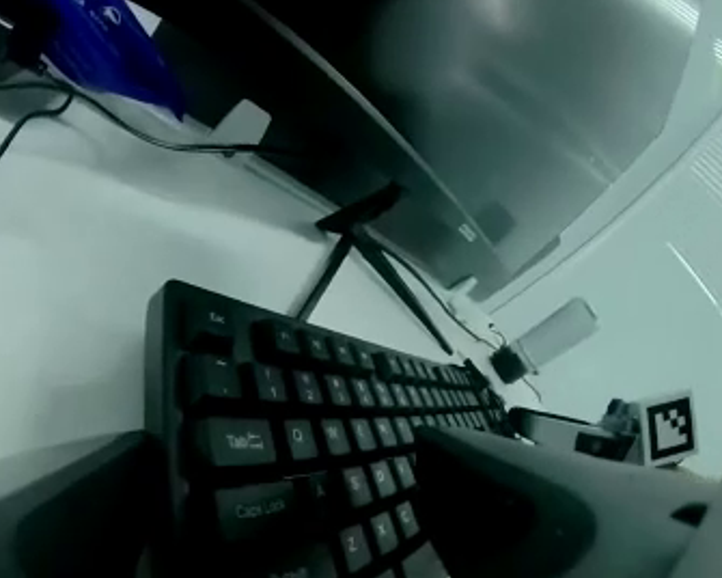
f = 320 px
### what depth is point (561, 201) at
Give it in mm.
roughly 348 millimeters

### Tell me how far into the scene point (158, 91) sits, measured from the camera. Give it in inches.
roughly 6.0 inches

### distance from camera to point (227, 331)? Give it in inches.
roughly 4.0 inches

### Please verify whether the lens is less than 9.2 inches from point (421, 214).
no

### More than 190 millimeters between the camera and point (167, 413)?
no

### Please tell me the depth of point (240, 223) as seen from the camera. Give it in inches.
roughly 8.7 inches

